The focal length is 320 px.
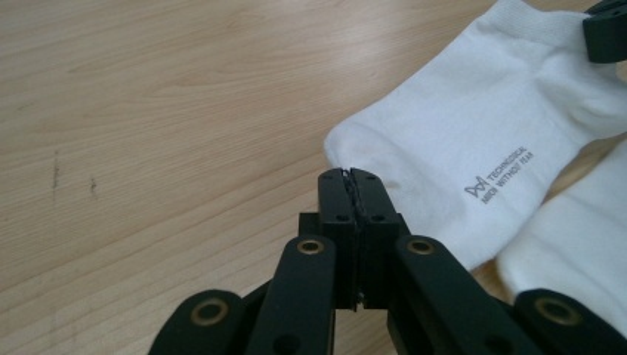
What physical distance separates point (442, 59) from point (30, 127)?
258mm

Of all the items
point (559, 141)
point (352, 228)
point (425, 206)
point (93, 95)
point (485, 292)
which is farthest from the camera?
point (93, 95)

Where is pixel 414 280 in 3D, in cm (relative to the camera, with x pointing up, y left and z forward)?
(-2.0, -1.9, 6.1)

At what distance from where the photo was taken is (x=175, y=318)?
0.182 ft

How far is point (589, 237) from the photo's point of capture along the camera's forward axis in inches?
5.90

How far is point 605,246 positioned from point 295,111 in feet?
0.575

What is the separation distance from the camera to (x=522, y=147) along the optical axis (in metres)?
0.138

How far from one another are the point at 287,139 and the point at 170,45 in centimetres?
14.0

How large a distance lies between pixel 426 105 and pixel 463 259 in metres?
0.076

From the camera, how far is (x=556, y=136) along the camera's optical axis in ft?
0.480

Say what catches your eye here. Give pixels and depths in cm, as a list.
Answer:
- printed sock (473, 117): 14.6 cm

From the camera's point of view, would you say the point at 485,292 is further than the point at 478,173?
No

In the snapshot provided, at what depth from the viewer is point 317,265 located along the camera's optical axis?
0.066m

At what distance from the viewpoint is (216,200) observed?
17.4 centimetres

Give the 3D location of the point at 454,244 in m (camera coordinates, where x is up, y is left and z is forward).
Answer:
(-0.022, -0.046, 0.106)

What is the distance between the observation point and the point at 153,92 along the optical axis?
0.224m

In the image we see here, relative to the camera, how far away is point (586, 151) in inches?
7.14

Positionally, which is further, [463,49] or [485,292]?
[463,49]
